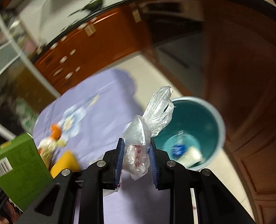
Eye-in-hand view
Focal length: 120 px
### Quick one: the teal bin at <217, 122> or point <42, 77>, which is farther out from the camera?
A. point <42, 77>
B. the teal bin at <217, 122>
A. point <42, 77>

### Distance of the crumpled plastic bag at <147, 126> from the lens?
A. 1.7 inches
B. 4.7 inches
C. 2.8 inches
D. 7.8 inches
B. 4.7 inches

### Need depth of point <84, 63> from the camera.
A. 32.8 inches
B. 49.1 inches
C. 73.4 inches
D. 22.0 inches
B. 49.1 inches

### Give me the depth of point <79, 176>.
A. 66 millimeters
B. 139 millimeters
A. 66 millimeters

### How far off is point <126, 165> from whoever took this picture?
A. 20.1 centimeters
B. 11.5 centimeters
B. 11.5 centimeters

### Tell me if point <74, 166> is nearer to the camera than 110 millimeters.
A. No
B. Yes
A. No

